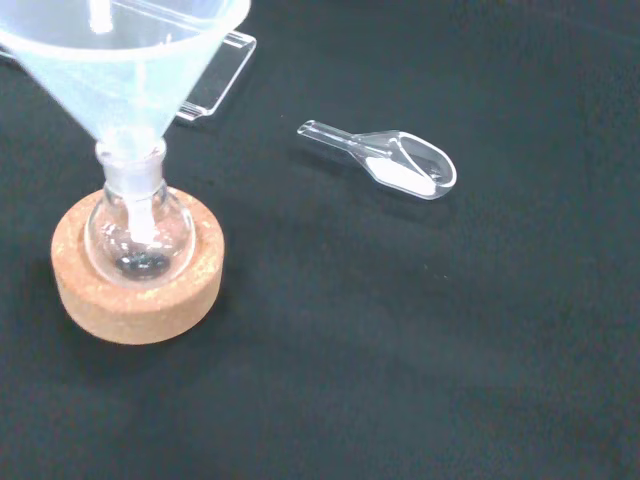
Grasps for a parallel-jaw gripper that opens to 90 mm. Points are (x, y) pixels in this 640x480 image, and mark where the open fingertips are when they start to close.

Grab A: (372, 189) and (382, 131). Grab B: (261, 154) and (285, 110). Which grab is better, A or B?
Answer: A

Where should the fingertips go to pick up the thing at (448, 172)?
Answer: [[365, 188], [373, 126]]

